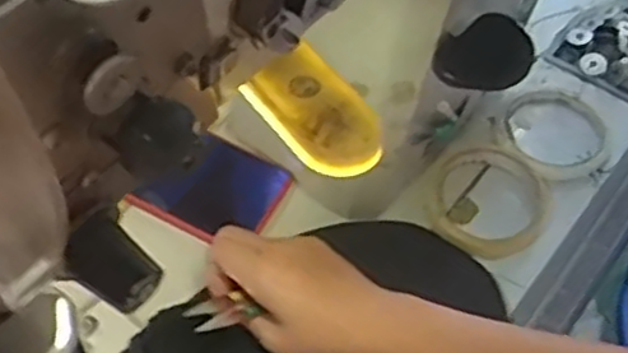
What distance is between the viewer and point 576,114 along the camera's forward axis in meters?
0.702

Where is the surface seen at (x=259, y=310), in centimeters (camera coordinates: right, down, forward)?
(-3.4, 8.2, 53.5)

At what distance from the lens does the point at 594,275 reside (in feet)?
2.086

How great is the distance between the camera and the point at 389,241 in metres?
0.634

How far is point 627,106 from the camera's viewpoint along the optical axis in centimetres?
71.1

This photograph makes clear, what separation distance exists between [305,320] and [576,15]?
0.422m

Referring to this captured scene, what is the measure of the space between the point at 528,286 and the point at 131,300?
40.3cm

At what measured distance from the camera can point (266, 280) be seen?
51.9cm

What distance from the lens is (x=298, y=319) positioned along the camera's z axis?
519mm

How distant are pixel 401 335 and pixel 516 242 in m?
0.151

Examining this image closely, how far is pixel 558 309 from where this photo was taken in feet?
2.024

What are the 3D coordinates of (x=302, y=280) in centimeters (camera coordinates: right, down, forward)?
(-0.7, 6.3, 52.0)

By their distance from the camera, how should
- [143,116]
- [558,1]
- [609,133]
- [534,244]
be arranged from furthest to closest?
[558,1]
[609,133]
[534,244]
[143,116]

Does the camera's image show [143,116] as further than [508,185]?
No

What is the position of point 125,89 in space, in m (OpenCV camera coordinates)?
(-0.045, -0.021, 0.208)

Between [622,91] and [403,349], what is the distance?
1.110ft

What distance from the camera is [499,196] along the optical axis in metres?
0.656

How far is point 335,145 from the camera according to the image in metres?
0.316

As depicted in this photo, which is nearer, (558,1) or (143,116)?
(143,116)

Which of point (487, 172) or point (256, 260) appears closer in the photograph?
point (256, 260)

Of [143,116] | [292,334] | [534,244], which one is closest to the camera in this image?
[143,116]

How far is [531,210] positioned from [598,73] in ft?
0.518
